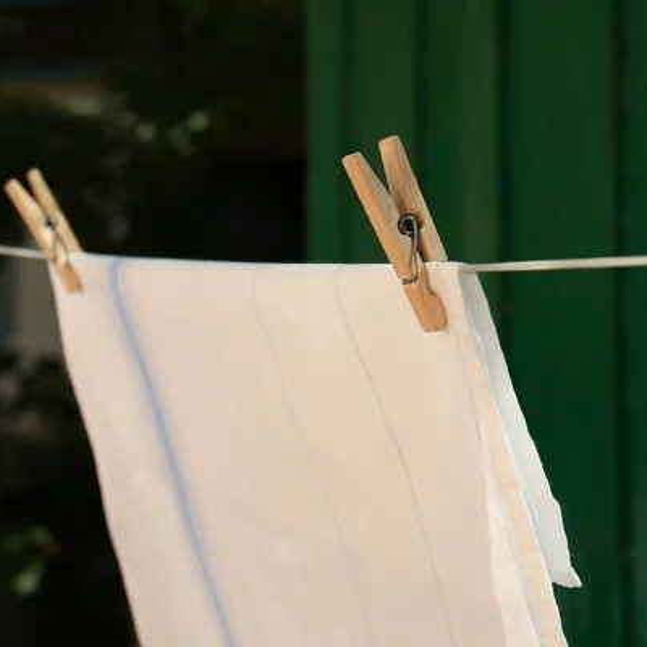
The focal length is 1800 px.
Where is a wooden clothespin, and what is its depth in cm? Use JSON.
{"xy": [401, 227], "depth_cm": 65.3}
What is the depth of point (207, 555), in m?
0.81
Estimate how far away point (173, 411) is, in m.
0.81
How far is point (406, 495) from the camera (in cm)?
69.2
